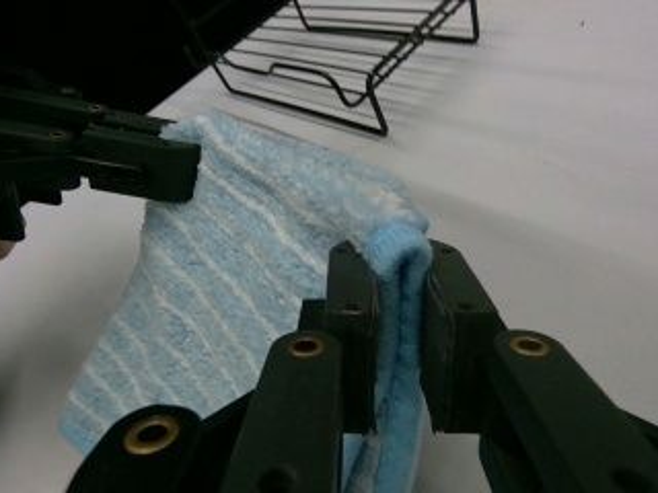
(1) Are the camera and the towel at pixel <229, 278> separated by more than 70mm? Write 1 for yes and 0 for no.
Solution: 1
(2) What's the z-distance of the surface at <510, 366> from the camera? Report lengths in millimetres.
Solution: I'd say 62mm.
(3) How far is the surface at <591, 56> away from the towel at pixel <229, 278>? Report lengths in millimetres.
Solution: Best guess: 255mm.
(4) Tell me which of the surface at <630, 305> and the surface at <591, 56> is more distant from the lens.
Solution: Probably the surface at <591, 56>.
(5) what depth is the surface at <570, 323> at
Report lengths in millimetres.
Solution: It's 171mm away.
